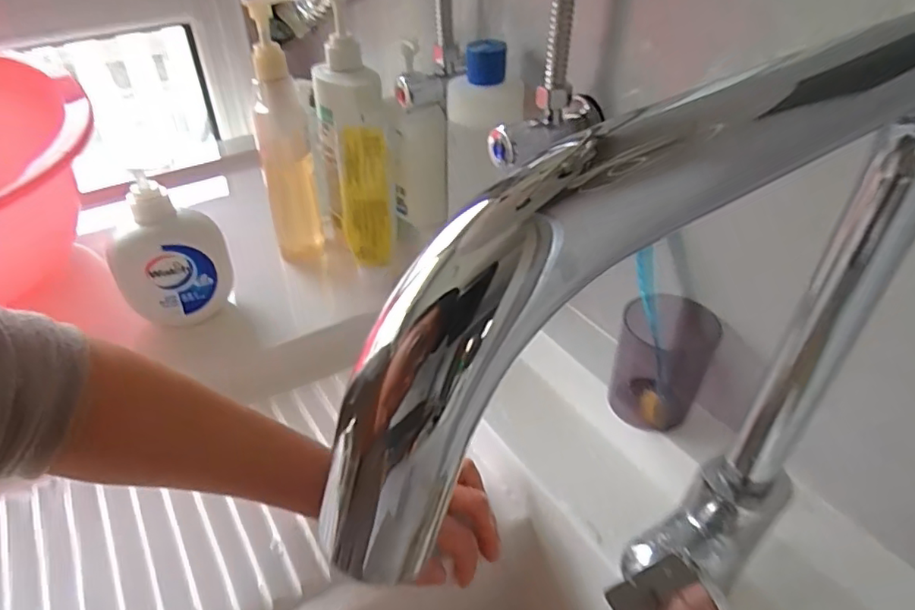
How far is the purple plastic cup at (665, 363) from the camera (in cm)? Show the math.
Edges: (677, 295), (650, 431)
Physical size ≈ 10.0 cm
Apparent size = sqrt((677 - 650)^2 + (431 - 295)^2) = 139 px
Focal length ≈ 570 px
Depth = focal length * physical size / apparent size = 570 * 10.0 / 139 = 41.0 cm
